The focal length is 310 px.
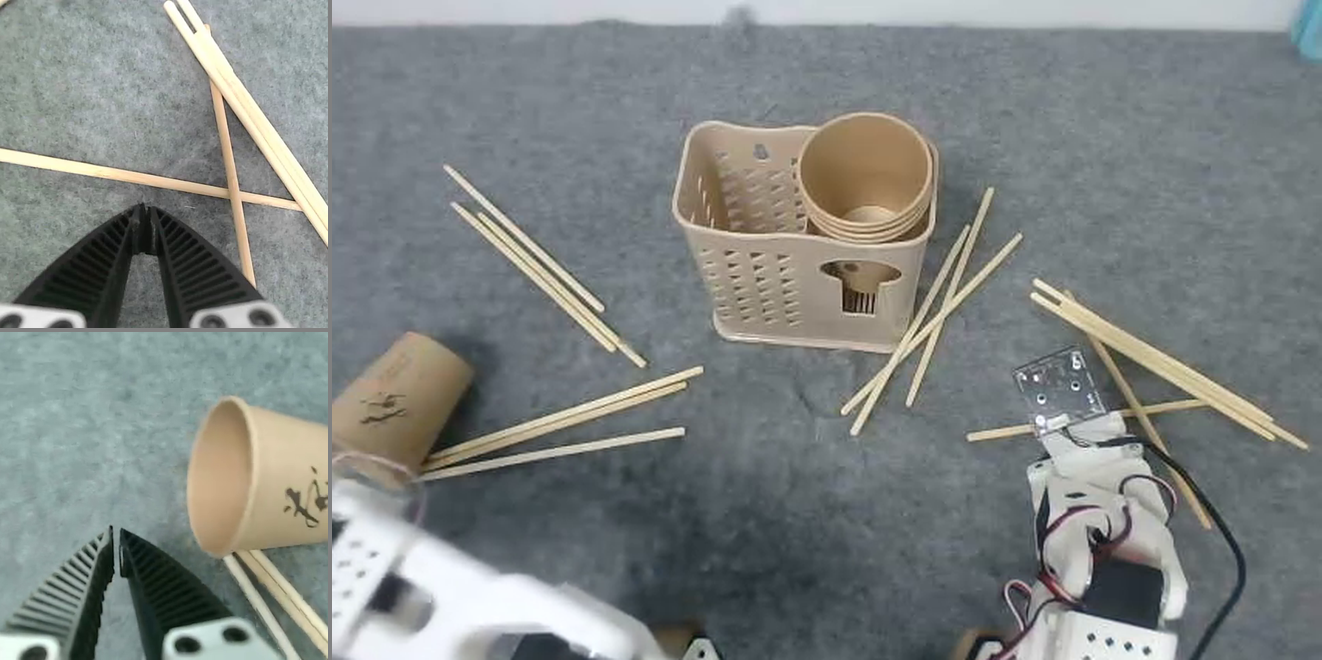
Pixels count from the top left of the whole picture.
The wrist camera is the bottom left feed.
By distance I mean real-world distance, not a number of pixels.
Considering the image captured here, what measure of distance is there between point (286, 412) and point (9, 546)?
0.586ft

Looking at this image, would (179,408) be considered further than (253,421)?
Yes

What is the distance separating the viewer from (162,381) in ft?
0.608

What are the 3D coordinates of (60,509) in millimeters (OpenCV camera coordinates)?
(-58, 7, 171)

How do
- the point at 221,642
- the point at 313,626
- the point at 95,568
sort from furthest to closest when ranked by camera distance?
the point at 313,626 > the point at 95,568 > the point at 221,642

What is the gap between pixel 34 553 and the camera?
0.544 feet

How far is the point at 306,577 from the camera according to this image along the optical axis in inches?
7.08

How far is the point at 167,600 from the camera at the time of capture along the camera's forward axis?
91 mm

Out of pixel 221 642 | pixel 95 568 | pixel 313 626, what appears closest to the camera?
pixel 221 642

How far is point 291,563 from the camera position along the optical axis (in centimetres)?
18.0

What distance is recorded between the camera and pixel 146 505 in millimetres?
176

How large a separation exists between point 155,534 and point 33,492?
7.3cm

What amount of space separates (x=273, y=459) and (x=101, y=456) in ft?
0.334

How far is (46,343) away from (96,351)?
0.030m

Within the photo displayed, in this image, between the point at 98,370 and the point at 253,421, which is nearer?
the point at 253,421

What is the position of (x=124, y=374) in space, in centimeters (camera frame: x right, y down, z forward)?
(-2.3, -7.2, 18.3)

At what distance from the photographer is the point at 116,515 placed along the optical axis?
0.173 meters

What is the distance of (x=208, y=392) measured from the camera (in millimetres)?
188

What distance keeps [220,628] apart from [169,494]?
4.22 inches

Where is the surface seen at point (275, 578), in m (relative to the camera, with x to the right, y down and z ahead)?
(0.057, 0.042, 0.162)

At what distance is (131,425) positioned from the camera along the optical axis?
0.591ft

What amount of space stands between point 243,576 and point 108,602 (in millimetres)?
75
